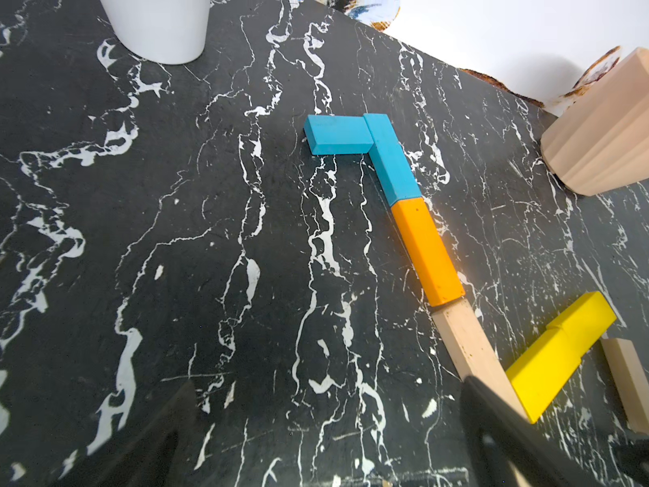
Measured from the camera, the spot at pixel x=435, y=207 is 10.4 in away.
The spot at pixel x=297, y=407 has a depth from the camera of 6.5 in.
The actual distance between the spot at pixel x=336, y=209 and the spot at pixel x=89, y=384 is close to 7.0 in.
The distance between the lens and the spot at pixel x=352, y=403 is 6.9 in.
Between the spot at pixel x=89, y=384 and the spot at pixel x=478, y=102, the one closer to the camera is the spot at pixel x=89, y=384.
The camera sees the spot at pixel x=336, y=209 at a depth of 8.9 in.
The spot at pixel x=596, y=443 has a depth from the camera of 9.0 in.
